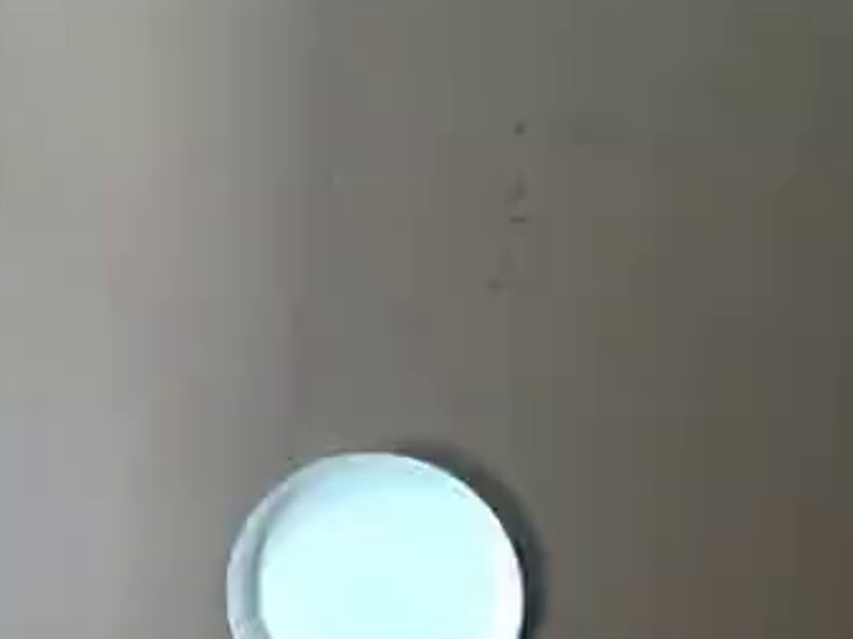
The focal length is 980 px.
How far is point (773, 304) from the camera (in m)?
0.614
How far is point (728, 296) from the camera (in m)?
0.614
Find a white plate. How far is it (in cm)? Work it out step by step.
Position in the image: (369, 564)
Edges: (233, 629), (505, 535)
Size in pixels = √((505 − 233)² + (629 − 535)²) = 288 px
True size ≈ 18.3 cm
Distance from the camera = focal length × true size ÷ size in pixels = 980 × 18.3 ÷ 288 = 62.3 cm
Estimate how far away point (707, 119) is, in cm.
60.4
